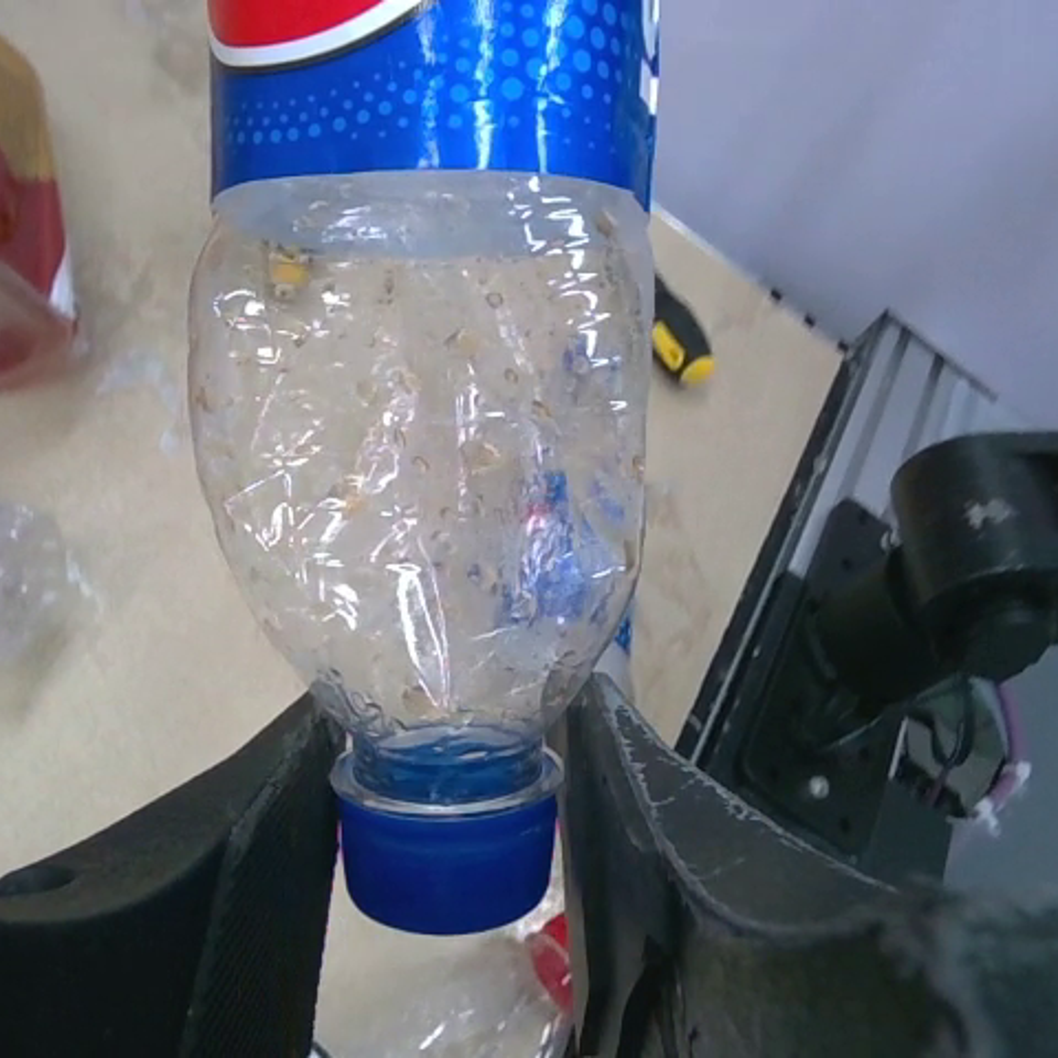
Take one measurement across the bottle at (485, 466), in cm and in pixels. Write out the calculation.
Physical size ≈ 5.3 cm
Endpoints: (198, 464), (643, 468)
Size in pixels = √((643 − 198)² + (468 − 464)²) = 445 px
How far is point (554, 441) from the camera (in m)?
0.106
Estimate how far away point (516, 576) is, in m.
0.107
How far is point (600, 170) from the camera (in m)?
0.108
